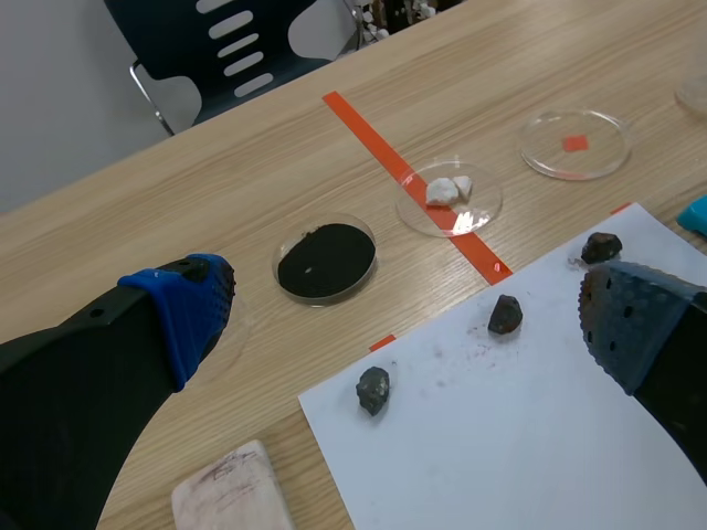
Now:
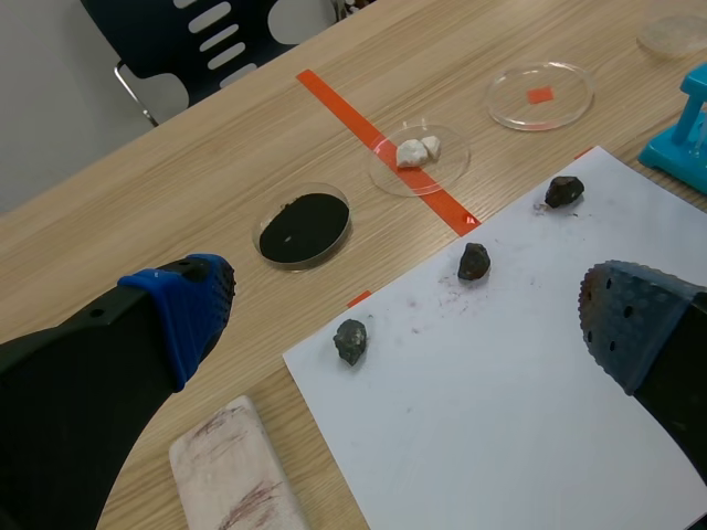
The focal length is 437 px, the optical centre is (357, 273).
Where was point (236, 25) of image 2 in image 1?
[257, 35]
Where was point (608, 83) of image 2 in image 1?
[645, 137]
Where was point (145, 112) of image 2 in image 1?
[157, 113]
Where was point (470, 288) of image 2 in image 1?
[500, 342]
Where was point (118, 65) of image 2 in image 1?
[134, 65]
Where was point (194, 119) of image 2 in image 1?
[213, 132]
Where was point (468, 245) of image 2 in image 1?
[502, 297]
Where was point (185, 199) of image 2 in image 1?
[200, 216]
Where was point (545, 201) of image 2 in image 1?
[581, 257]
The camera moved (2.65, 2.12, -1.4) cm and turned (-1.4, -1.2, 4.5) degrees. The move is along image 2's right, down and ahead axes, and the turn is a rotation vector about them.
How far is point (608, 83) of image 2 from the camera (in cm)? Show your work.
Same point in image 1: (645, 137)
Lens distortion: small
Corrected for the turn = (645, 137) rotated by (1.4, 1.2, -4.5) degrees = (649, 100)
Shift in x = 649 - 608 = 41 px
Pixels from centre = 649 - 357 = 292 px
Depth = (focal length * move right - pixels from centre * move ahead) / shift = (437 * 2.65 - 292 * (-1.4)) / 41 = (1158.05 - (-408.8)) / 41 = 1566.85 / 41 = 38.2 cm
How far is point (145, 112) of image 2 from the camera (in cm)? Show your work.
Same point in image 1: (157, 113)
Lens distortion: small
Corrected for the turn = (157, 113) rotated by (1.4, 1.2, -4.5) degrees = (154, 118)
Shift in x = 154 - 145 = 9 px, too small to triangulate
Depth ~ 93.2 cm
